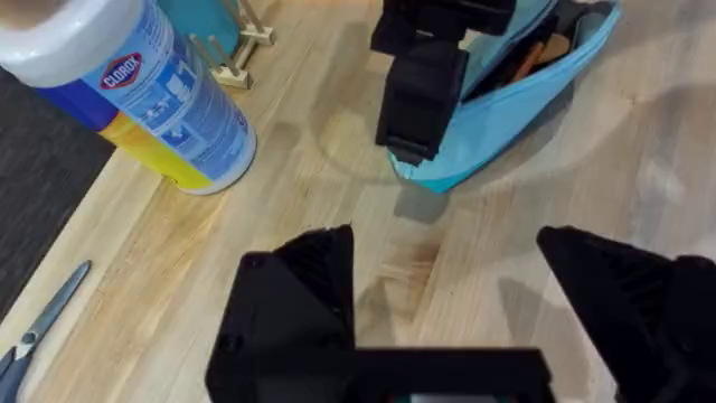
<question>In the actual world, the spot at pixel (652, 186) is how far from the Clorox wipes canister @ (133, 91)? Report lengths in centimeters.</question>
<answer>About 42.6 cm.</answer>
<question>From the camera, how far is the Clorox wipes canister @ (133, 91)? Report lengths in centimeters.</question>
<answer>29.8 cm or so.</answer>
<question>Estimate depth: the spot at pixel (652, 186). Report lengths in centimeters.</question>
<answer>That's 35.0 cm.</answer>
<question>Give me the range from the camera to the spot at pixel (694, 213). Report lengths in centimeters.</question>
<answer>Estimated at 33.6 cm.</answer>
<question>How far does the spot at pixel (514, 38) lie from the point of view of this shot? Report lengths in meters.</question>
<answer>Roughly 0.332 m.</answer>
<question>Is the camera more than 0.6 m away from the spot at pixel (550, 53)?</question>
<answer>No.</answer>
